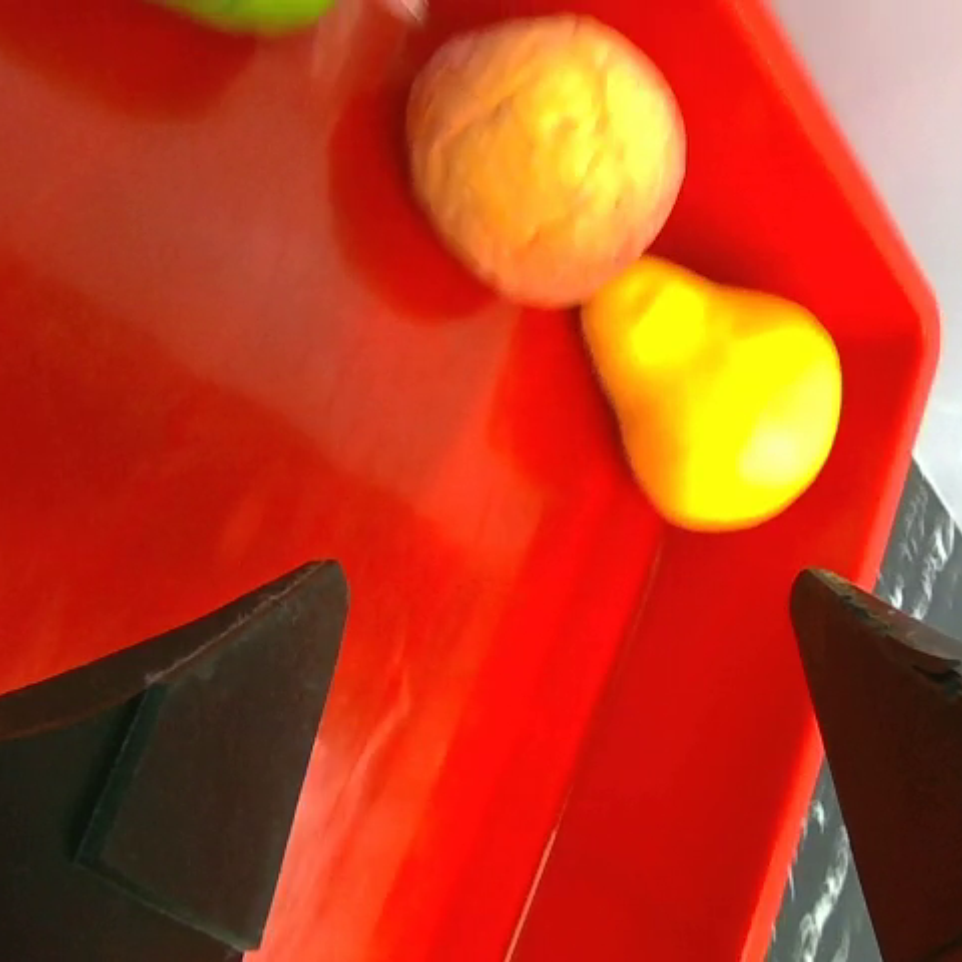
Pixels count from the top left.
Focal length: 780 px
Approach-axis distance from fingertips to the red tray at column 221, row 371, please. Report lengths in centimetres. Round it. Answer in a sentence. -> The approach-axis offset between the TCP and the red tray at column 221, row 371 is 5 centimetres.
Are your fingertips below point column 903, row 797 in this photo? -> No.
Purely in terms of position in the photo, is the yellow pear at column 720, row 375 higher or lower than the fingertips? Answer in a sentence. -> In the photo, the yellow pear at column 720, row 375 appears higher than the fingertips.
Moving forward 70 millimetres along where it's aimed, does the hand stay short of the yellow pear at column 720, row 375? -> yes
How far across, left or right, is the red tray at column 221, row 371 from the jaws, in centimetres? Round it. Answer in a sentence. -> Measured sideways from the fingers, the position of the red tray at column 221, row 371 is 8 centimetres left.
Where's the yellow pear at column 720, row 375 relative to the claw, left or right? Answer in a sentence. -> Measured against the claw, the yellow pear at column 720, row 375 lies right.
